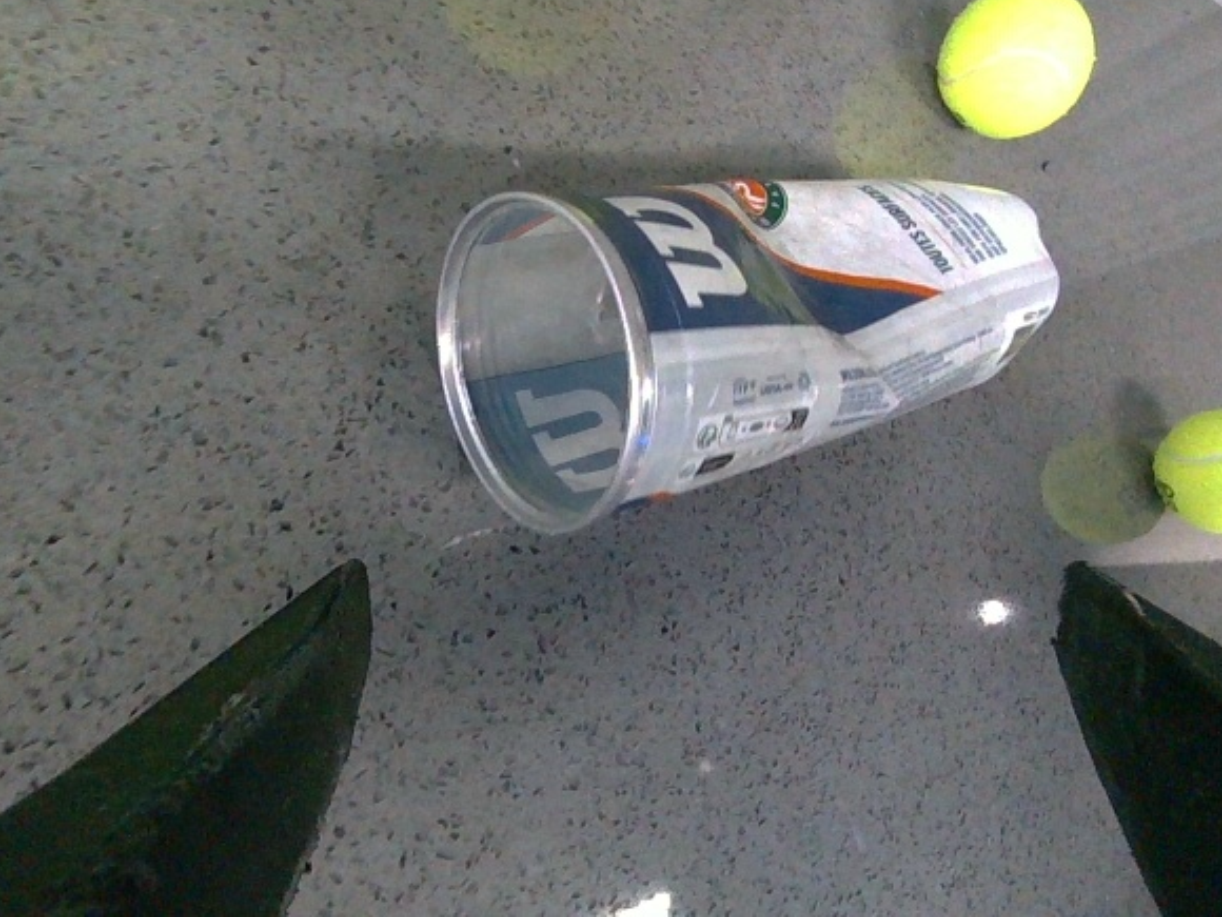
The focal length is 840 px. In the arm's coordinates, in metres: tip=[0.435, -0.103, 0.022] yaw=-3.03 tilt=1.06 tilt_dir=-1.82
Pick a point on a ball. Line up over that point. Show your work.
Ball: pixel (1016, 53)
Where the gripper would land: (390, 692)
Gap right in the image ≈ 0.224 m
Gap up in the image ≈ 0.280 m
Image right, in the arm's axes = (cos(yaw), sin(yaw)) = (cos(-3.03), sin(-3.03)) = (-0.994, -0.111)
Image up, in the arm's axes = (-sin(yaw), cos(yaw)) = (0.111, -0.994)
Move = gap right × image right + gap up × image up = 0.224 × (-0.994, -0.111) + 0.280 × (0.111, -0.994) = (-0.192, -0.303) m
Target = tip + move = (0.435, -0.103) + (-0.192, -0.303) = (0.243, -0.406) m
Length of the move = √((-0.192)² + (-0.303)²) = 0.359 m
Lined up before the move (within 0.02 m)? 0.359 ≥ 0.02, so no
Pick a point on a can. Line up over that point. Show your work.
Can: pixel (660, 342)
Where the gripper would land: (390, 692)
Gap right in the image ≈ 0.018 m
Gap up in the image ≈ 0.057 m
Image right, in the arm's axes = (cos(yaw), sin(yaw)) = (cos(-3.03), sin(-3.03)) = (-0.994, -0.111)
Image up, in the arm's axes = (-sin(yaw), cos(yaw)) = (0.111, -0.994)
Move = gap right × image right + gap up × image up = 0.018 × (-0.994, -0.111) + 0.057 × (0.111, -0.994) = (-0.012, -0.059) m
Target = tip + move = (0.435, -0.103) + (-0.012, -0.059) = (0.423, -0.162) m
Length of the move = √((-0.012)² + (-0.059)²) = 0.060 m
Lined up before the move (within 0.02 m)? 0.060 ≥ 0.02, so no
